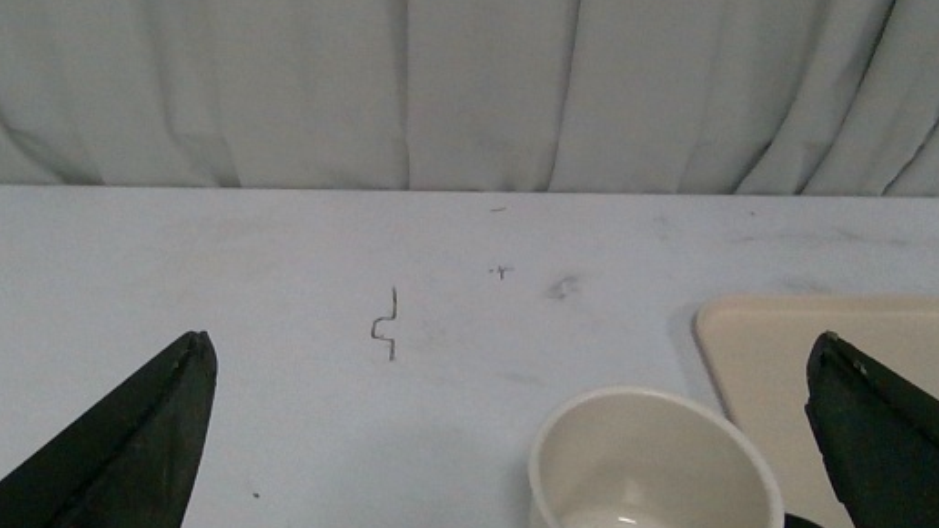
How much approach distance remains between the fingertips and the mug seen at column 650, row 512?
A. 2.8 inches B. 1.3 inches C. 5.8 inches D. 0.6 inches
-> C
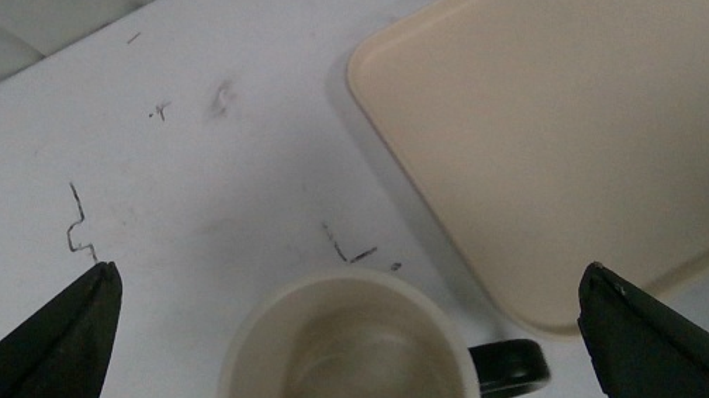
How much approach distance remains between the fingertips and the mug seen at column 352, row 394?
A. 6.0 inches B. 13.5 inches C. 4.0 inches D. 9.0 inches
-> C
